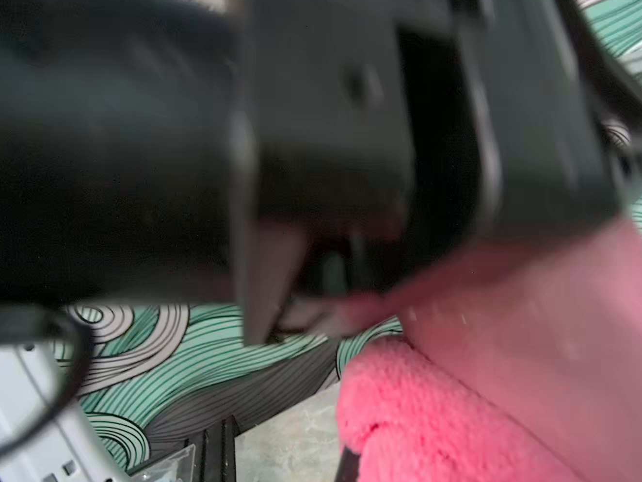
Query: I'd like the distance from the camera to the spot at pixel (431,401).
Result: Approximately 2.4 in
Query: I'd like the distance from the camera to the spot at pixel (506,438).
Result: Approximately 2.2 in
Query: I'd like the distance from the camera to the spot at pixel (258,384).
Result: Approximately 25.1 in
Query: I'd like the distance from the camera to the spot at pixel (438,396).
Result: Approximately 2.4 in
Query: I'd like the distance from the camera to the spot at pixel (131,421).
Result: Approximately 23.0 in
Query: I'd like the distance from the camera to the spot at pixel (45,464).
Result: Approximately 10.2 in
Query: What is the distance between the camera and the spot at pixel (425,438)?
Result: Approximately 2.3 in
